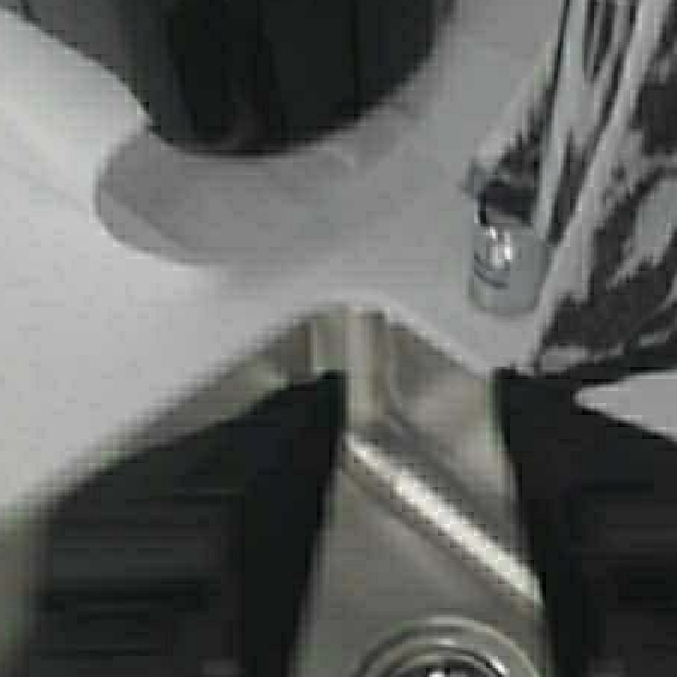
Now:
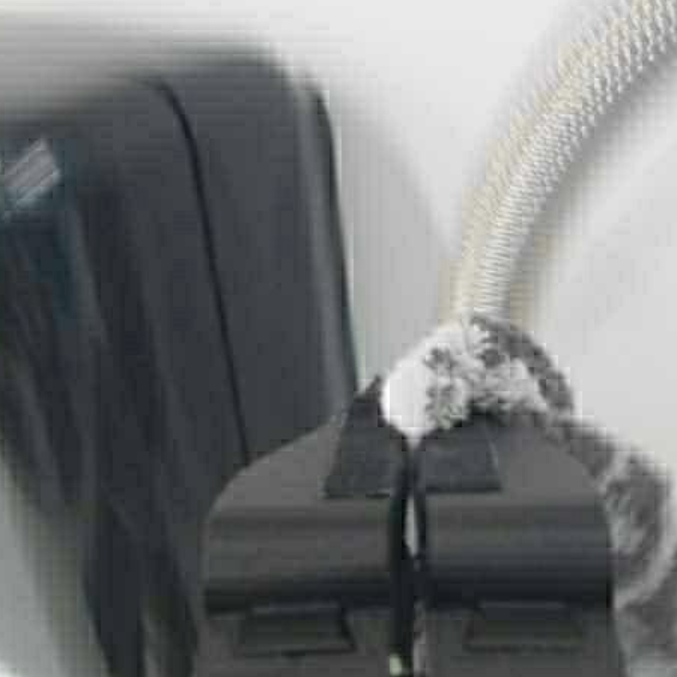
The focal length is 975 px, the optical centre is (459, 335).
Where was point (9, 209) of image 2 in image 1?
out of view
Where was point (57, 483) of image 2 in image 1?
out of view
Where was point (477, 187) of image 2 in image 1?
out of view
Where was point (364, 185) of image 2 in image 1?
out of view
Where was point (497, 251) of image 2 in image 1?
out of view
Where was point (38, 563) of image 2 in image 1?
out of view
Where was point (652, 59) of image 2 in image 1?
out of view
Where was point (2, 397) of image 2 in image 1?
out of view
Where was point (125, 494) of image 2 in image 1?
out of view
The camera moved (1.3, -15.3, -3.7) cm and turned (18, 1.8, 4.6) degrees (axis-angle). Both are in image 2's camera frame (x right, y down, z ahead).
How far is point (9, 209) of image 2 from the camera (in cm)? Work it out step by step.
Match in image 1: out of view, so can't triangulate
Estimated depth ~ 30.1 cm
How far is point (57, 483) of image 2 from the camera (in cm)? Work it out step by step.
Match in image 1: out of view, so can't triangulate
Estimated depth ~ 34.7 cm
